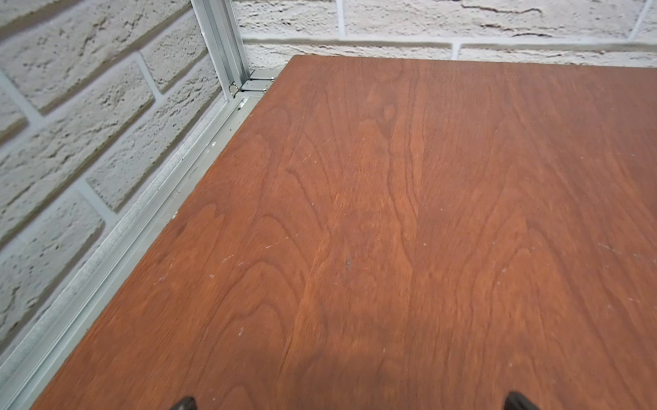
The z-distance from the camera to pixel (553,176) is 24.3cm.
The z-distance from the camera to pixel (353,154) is 29.5cm.
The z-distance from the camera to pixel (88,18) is 26.9cm.
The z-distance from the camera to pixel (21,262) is 23.9cm.
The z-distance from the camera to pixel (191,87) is 37.9cm.
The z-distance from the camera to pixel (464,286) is 19.0cm.
